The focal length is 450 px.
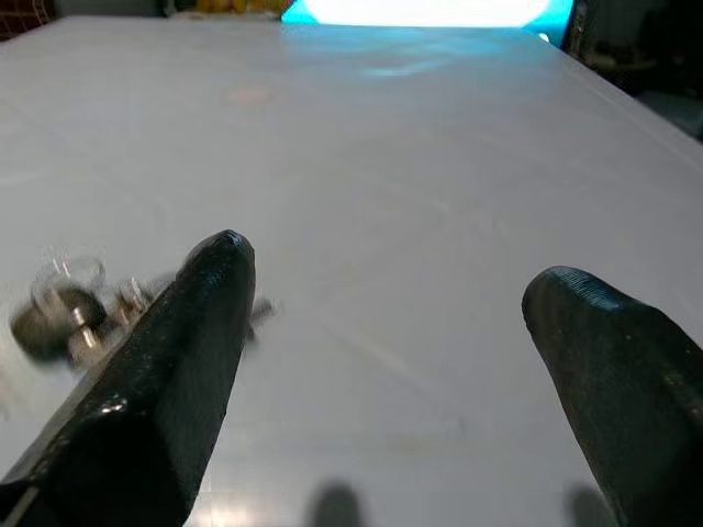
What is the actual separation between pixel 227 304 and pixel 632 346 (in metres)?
0.067

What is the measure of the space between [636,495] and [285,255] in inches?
7.62

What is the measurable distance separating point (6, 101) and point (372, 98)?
36.6 centimetres

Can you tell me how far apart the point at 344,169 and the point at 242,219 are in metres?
0.087

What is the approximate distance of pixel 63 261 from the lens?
0.238 meters

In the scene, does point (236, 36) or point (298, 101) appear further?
point (236, 36)

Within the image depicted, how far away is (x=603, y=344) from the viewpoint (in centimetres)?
7.5

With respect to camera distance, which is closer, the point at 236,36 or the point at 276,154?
the point at 276,154

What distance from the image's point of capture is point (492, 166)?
321 millimetres

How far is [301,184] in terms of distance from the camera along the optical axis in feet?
0.985

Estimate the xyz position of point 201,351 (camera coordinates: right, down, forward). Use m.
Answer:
(-0.023, 0.014, 0.068)

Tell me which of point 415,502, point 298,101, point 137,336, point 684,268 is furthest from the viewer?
point 298,101

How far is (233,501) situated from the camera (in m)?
0.141

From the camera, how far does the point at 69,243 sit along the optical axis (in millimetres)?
252

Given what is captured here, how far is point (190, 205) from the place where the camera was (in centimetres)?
28.1

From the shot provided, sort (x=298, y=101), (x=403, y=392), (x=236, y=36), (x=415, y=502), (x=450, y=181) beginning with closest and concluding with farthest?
(x=415, y=502) < (x=403, y=392) < (x=450, y=181) < (x=298, y=101) < (x=236, y=36)

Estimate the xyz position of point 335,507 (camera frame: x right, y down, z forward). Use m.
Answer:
(-0.006, 0.078, 0.138)

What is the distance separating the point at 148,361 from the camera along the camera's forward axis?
0.202 ft

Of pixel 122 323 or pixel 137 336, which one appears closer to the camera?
pixel 137 336

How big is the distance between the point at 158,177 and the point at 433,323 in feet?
0.734

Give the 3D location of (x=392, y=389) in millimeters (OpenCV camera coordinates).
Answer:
(15, 50, 172)

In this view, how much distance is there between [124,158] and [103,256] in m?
0.126

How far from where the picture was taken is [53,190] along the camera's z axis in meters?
0.301
